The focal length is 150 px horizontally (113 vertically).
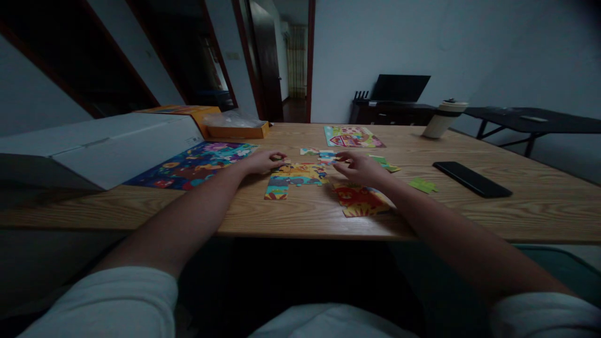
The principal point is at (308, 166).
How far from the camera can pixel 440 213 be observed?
0.24m

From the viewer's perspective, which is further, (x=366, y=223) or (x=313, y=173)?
(x=313, y=173)

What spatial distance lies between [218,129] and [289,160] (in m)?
0.39

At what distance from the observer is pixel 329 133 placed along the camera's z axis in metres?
0.72

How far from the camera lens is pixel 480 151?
1.937 feet

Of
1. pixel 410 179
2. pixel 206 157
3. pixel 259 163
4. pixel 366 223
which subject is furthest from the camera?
pixel 206 157

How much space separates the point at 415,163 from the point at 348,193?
0.29 metres

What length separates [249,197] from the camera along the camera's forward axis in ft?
1.10

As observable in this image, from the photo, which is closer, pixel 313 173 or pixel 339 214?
pixel 339 214

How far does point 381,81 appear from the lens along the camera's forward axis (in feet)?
7.31

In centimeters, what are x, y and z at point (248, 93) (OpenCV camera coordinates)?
(-93.5, -150.3, 231.5)

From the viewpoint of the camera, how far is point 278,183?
38.3 centimetres

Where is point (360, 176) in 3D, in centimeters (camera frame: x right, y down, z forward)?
(10.5, 2.7, 29.4)

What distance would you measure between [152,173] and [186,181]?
124mm

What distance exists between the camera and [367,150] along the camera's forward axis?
55.6 cm

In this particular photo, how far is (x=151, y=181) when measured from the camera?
0.38m

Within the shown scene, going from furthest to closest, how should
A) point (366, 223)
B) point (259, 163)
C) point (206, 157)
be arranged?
point (206, 157) → point (259, 163) → point (366, 223)

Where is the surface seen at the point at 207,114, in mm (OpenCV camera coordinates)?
(-400, -274, 589)

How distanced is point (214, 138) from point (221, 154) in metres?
0.20

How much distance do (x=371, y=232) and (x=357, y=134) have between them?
58.9 centimetres

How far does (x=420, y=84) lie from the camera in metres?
2.17

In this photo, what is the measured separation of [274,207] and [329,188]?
5.61 inches

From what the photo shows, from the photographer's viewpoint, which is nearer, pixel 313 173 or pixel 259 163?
pixel 259 163
